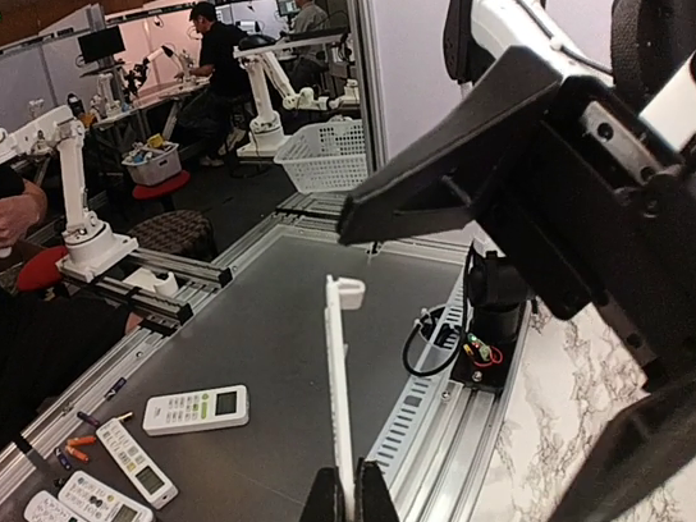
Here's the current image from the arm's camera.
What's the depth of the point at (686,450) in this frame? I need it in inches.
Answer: about 2.7 in
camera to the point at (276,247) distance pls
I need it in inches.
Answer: about 33.4 in
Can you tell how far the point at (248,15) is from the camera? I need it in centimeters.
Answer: about 375.5 cm
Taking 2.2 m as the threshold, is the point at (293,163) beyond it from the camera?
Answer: no
